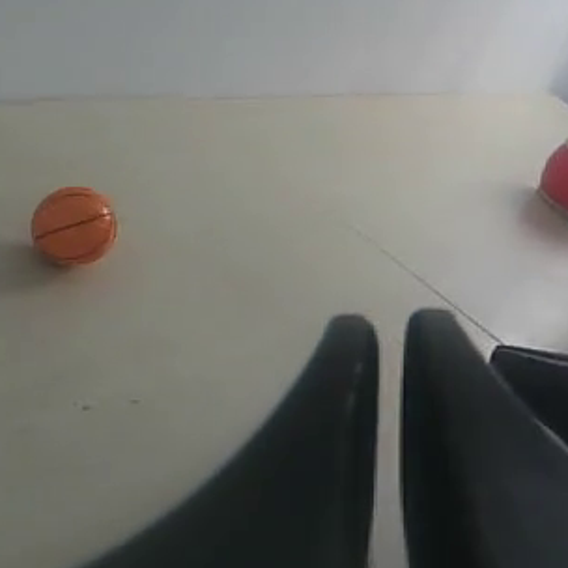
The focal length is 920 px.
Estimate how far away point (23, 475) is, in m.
0.51
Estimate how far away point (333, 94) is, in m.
1.35
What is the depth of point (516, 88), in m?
1.98
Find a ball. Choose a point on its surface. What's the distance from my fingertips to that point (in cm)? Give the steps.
Where the fingertips would meet: pixel (403, 420), depth ≈ 12.0 cm
Ball: pixel (71, 217), depth ≈ 68.6 cm
Ahead = object depth - fingertip depth = 68.6 - 12.0 = 56.6 cm
Right of the fingertips ≈ -23.9 cm
Down from the fingertips ≈ 0.0 cm
Straight-line distance = sqrt(ahead^2 + right^2 + down^2) = sqrt(56.6^2 + (-23.9)^2 + 0.0^2) = 61.4 cm
